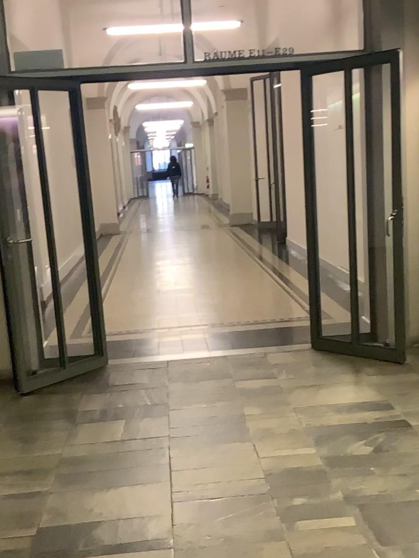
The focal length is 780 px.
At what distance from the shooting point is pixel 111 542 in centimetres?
316

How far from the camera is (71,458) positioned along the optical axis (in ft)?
13.4

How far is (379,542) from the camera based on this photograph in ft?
9.89

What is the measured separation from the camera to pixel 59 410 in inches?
193

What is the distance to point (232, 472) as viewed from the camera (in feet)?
12.4

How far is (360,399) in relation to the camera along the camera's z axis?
15.7ft
